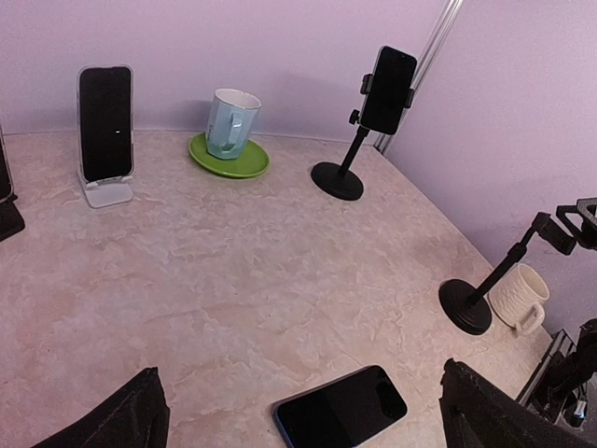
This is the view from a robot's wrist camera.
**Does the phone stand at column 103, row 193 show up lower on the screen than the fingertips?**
no

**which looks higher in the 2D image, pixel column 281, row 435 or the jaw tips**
the jaw tips

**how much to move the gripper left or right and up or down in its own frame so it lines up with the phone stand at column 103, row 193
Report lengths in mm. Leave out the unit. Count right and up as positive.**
(-269, -49)

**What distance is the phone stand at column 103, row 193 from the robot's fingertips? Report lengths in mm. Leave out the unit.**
417

